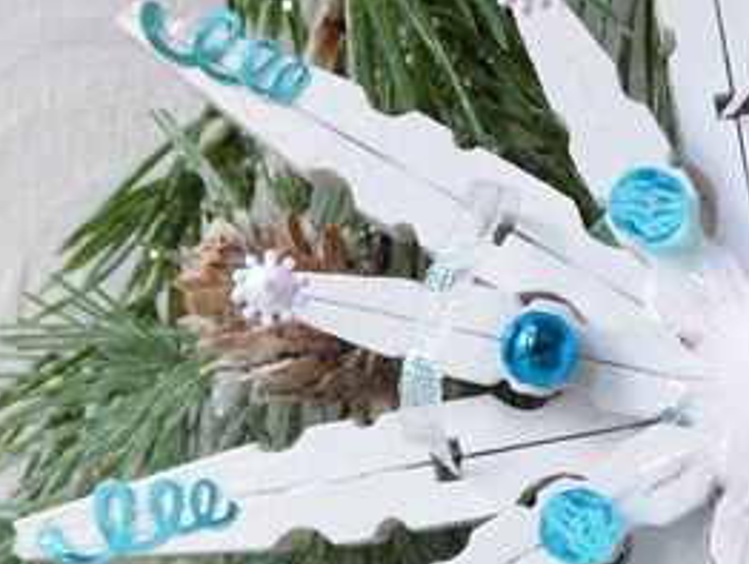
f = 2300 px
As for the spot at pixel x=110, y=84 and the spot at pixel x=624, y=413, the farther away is the spot at pixel x=110, y=84.
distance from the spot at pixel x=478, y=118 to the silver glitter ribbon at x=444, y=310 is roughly 0.041 m
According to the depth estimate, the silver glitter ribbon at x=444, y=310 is 0.274 m from the camera.
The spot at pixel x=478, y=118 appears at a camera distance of 0.305 m.
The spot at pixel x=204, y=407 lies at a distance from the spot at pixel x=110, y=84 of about 0.063 m.
